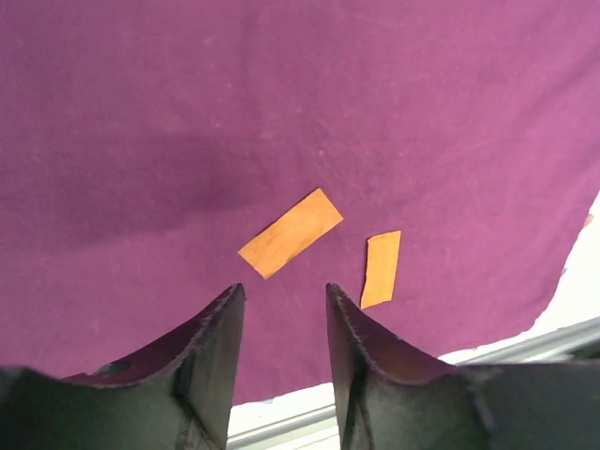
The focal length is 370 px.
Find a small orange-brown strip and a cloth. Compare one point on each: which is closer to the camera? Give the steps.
Small orange-brown strip: pixel (315, 215), depth: about 20.3 cm
Cloth: pixel (167, 126), depth: about 15.4 cm
Depths: 15.4 < 20.3
Closer to the camera: cloth
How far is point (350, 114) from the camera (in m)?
0.18
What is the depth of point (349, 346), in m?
0.09
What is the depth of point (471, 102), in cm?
20.3
